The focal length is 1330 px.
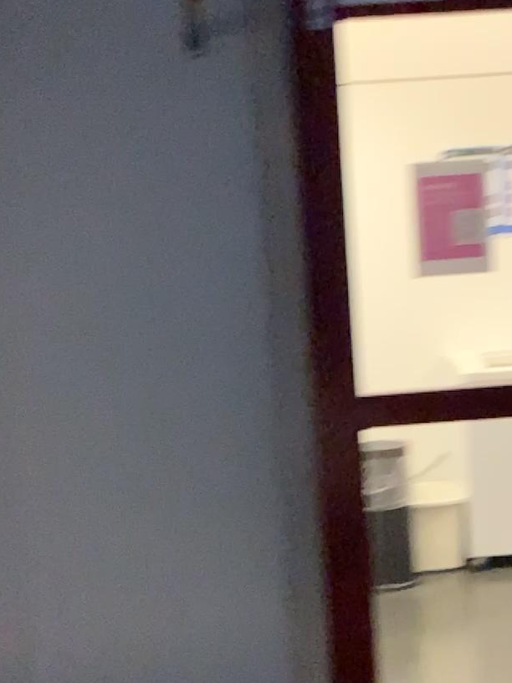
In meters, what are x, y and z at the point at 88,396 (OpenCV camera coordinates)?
(-0.41, 0.14, 3.29)

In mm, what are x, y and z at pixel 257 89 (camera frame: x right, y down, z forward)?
(5, -610, 3234)

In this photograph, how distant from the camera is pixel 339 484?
3.39 m

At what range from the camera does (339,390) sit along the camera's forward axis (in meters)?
3.39

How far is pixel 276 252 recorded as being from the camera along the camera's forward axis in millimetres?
3271

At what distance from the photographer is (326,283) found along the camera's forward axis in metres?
3.35

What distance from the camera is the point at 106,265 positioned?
3.26m

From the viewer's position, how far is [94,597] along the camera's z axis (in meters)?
3.33

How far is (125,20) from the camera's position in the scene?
3211 mm

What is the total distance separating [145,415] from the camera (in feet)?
10.8

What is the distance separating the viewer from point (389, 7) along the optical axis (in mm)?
3290
